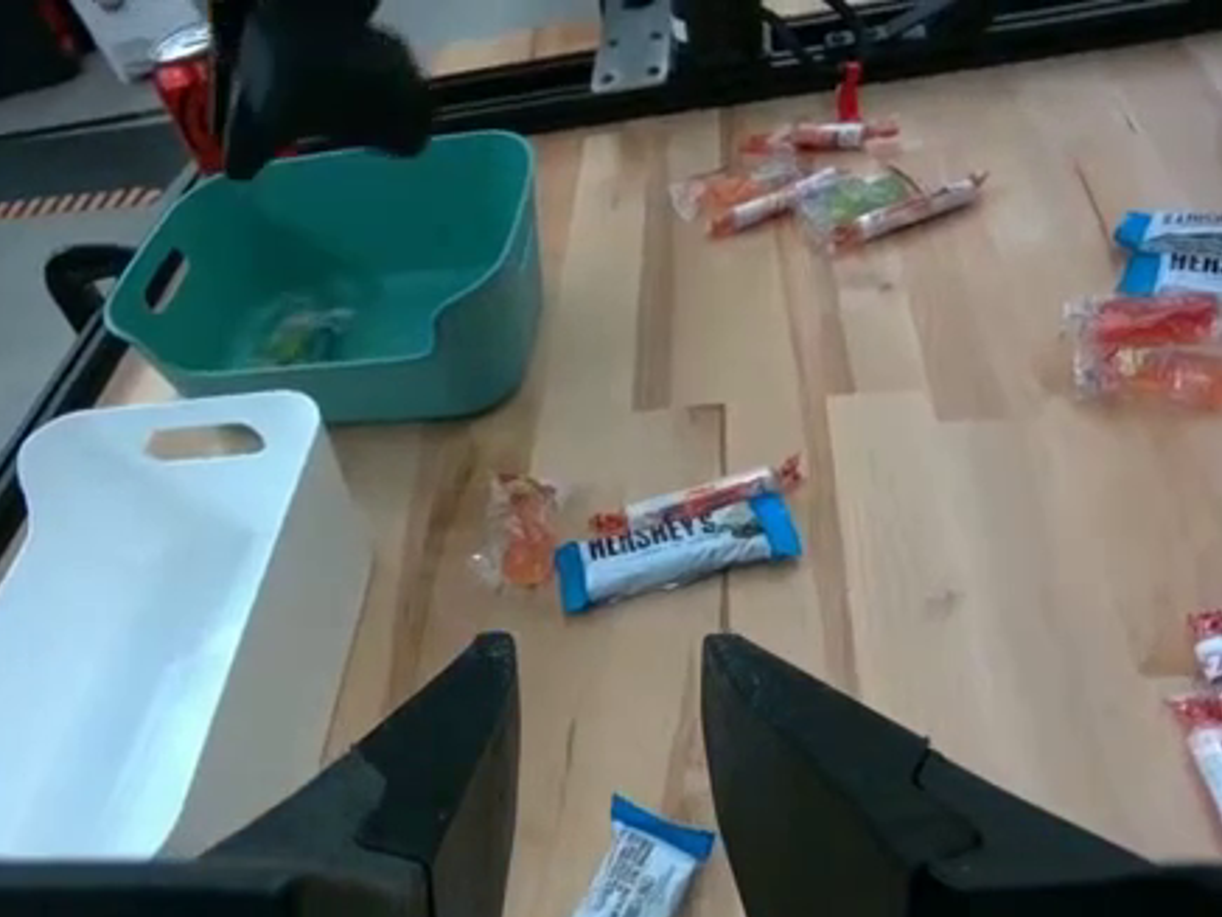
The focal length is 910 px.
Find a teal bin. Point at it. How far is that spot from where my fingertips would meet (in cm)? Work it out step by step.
Where the fingertips would meet: at (613, 672), depth ≈ 11.0 cm
Teal bin: at (368, 236), depth ≈ 51.6 cm
Ahead = object depth − fingertip depth = 51.6 − 11.0 = 40.6 cm
Right of the fingertips ≈ -10.2 cm
Down from the fingertips ≈ -17.6 cm
Total distance = √(ahead² + right² + down²) = √(40.6² + (-10.2)² + (-17.6)²) = 45.4 cm
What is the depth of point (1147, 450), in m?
0.35
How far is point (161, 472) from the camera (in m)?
0.39
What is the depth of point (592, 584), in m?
0.35
